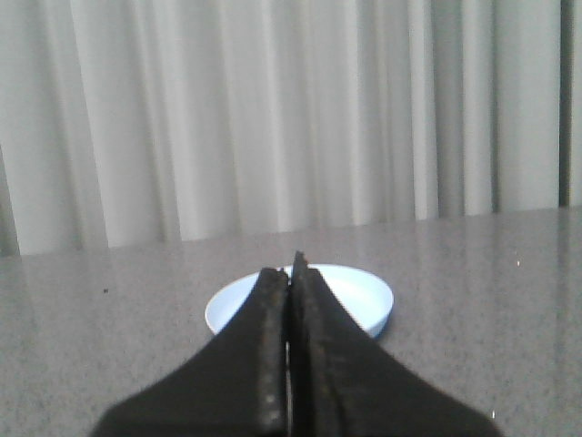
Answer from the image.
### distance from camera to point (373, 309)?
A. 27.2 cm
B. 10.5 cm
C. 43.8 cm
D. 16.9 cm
C

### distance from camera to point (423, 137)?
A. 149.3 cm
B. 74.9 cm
B

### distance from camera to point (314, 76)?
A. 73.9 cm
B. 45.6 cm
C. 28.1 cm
A

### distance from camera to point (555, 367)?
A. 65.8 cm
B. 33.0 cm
B

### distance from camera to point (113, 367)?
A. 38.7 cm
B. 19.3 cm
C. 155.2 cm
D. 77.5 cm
A

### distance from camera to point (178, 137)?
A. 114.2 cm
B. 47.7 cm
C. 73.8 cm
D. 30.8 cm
C

